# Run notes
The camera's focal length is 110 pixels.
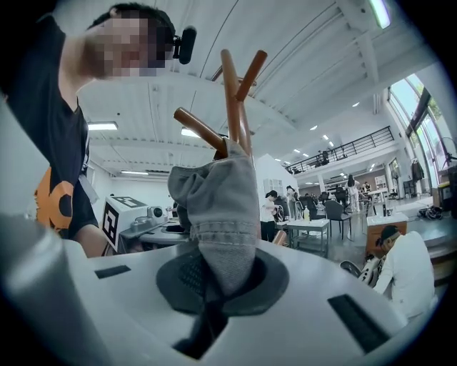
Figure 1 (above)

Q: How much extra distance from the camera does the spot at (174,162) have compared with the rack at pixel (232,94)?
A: 3.71 m
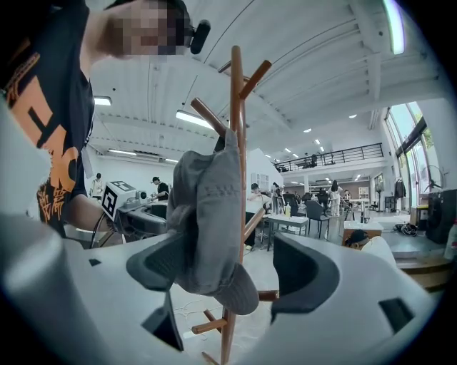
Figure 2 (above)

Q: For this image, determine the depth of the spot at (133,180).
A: 3.44 m
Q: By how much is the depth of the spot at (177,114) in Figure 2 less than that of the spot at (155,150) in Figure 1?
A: 1.23 m
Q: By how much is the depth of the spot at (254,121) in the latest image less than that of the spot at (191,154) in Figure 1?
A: 1.07 m
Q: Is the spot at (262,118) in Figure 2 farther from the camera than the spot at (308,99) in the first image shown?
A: Yes
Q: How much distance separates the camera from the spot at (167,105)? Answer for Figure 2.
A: 1.74 m
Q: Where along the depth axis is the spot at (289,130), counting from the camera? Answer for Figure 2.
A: 2.20 m
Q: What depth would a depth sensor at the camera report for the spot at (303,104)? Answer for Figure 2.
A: 1.54 m
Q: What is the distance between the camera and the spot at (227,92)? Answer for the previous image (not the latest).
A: 0.16 m
